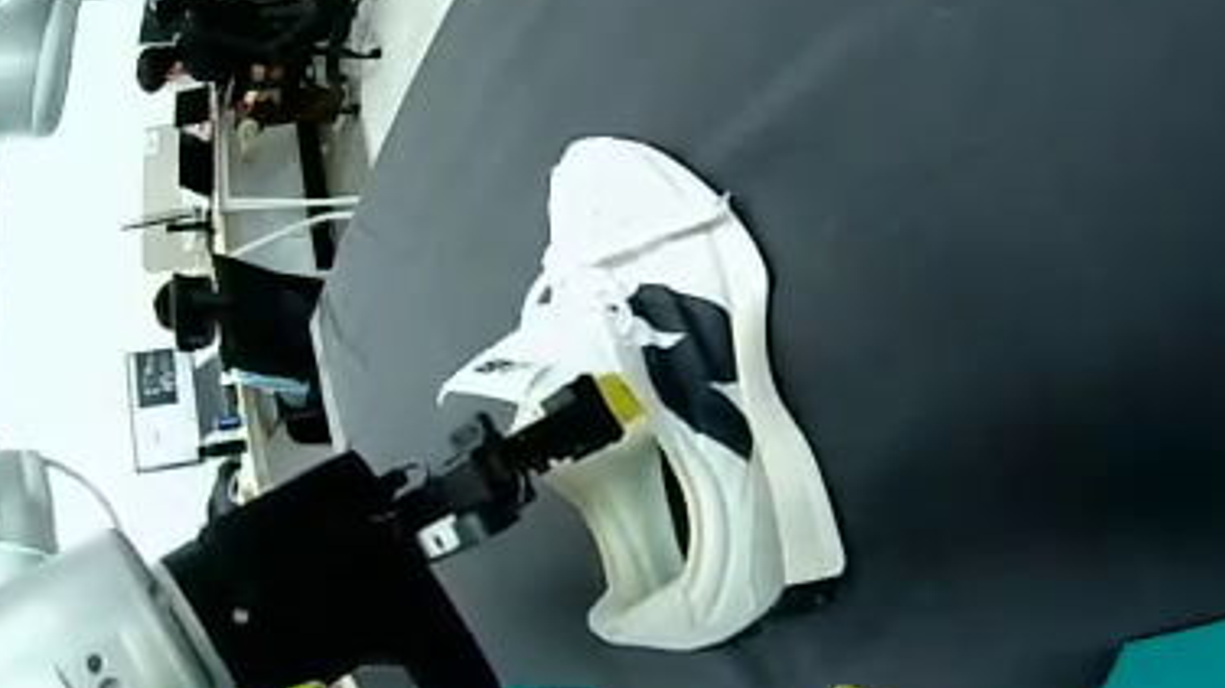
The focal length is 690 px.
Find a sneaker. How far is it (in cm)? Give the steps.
Location: (646, 295)
Opposite edges: (552, 243), (777, 601)
Span in pixels = √((777 - 552)² + (601 - 243)²) = 423 px
True span ≈ 21.8 cm
Depth = focal length · true span / span in pixels = 690 · 21.8 / 423 = 35.6 cm
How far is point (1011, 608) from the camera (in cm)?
25.0
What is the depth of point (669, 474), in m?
0.340
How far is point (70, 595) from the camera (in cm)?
15.1
